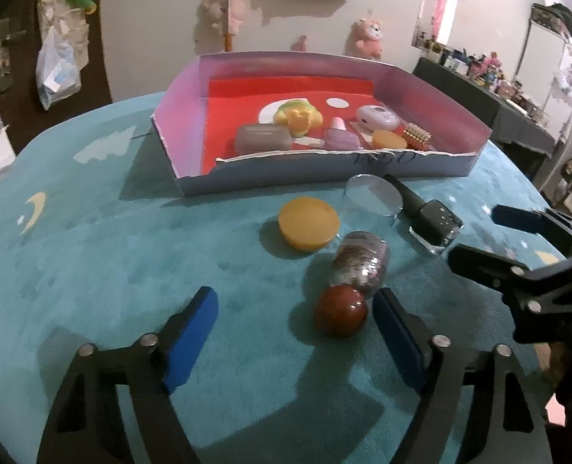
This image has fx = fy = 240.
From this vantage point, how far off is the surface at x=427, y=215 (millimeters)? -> approximately 152 millimeters
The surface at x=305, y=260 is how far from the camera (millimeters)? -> approximately 145 millimeters
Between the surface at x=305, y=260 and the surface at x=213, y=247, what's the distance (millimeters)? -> approximately 58 millimeters
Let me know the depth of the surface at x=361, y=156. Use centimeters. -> approximately 16 centimeters
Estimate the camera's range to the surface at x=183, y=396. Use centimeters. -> approximately 9 centimeters
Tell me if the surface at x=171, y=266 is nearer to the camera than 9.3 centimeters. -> no
